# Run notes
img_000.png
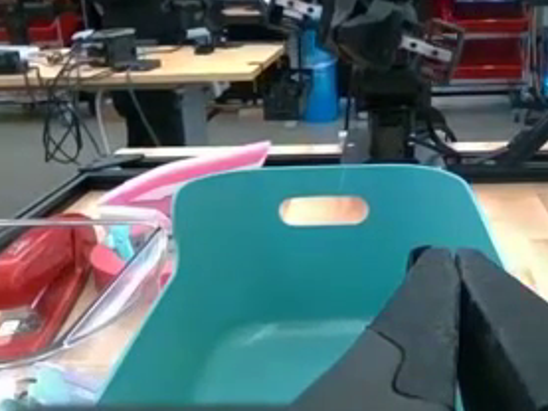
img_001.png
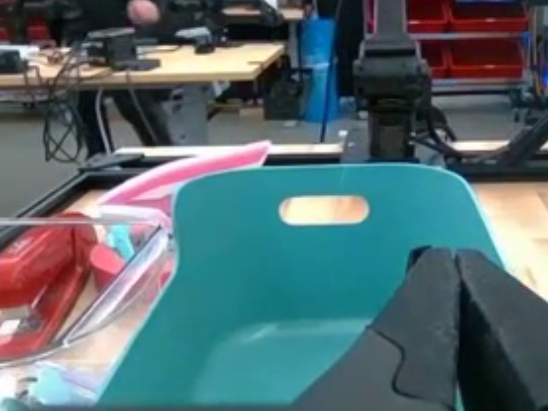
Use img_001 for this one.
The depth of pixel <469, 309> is 0.08 metres.
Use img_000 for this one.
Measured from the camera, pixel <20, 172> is 3.86 metres away.
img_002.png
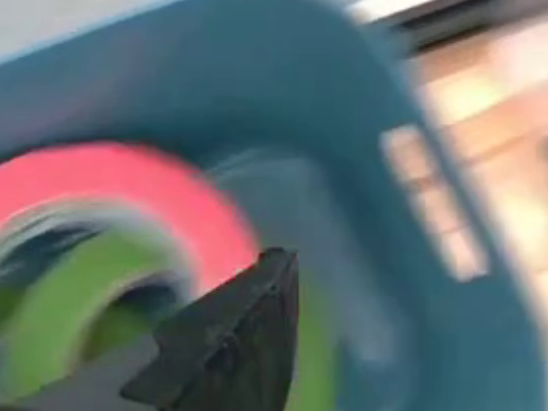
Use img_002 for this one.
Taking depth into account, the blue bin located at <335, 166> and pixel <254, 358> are 0.22 metres apart.
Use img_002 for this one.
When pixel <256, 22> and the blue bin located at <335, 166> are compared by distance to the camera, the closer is pixel <256, 22>.
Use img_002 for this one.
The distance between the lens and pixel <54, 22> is 1.26 metres.
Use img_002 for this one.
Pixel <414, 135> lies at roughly 0.22 metres from the camera.
